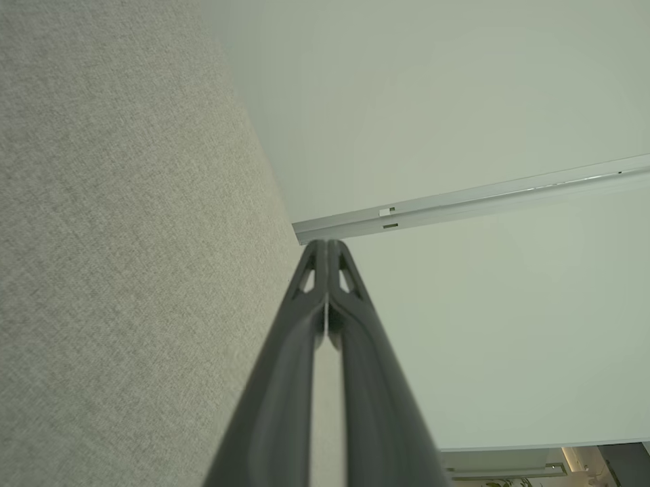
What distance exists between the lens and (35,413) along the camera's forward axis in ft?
0.408

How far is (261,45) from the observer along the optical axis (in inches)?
23.72

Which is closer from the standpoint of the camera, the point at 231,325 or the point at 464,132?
the point at 231,325

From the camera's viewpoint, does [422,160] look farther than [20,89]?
Yes

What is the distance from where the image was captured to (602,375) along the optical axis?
93.3 cm

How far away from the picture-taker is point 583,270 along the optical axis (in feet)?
2.567

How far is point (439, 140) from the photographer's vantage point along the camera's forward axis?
2.166 ft

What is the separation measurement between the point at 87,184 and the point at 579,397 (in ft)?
4.189

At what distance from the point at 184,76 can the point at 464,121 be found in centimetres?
54.8

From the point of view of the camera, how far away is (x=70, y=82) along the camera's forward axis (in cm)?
15.5

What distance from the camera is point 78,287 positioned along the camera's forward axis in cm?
14.7

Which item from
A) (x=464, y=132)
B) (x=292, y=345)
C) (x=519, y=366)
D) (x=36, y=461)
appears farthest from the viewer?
(x=519, y=366)

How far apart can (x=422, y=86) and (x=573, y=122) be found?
28.5 cm

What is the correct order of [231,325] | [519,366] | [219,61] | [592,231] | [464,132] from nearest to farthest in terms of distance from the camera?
[231,325] → [219,61] → [464,132] → [592,231] → [519,366]

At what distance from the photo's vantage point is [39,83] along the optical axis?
140 mm

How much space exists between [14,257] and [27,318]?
0.025 meters

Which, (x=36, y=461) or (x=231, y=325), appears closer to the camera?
(x=36, y=461)

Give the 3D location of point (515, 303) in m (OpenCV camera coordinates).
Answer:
(0.485, 0.152, 0.860)

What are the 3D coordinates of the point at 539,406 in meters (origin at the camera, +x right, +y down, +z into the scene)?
(0.662, 0.506, 1.040)

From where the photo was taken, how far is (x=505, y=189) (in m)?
0.696

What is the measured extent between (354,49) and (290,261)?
430 mm

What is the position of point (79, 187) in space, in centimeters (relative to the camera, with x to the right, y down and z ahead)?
(-11.9, -2.7, 15.3)

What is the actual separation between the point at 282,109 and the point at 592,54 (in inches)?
21.74
